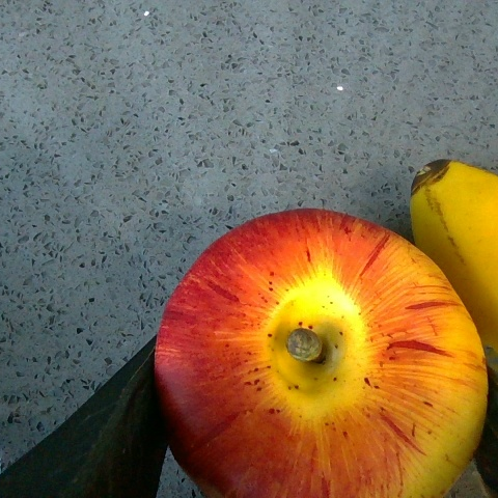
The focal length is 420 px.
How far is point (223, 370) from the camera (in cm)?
7.5
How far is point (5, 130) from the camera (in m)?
0.161
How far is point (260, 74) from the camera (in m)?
0.171
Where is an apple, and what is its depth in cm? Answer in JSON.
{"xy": [321, 363], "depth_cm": 7.8}
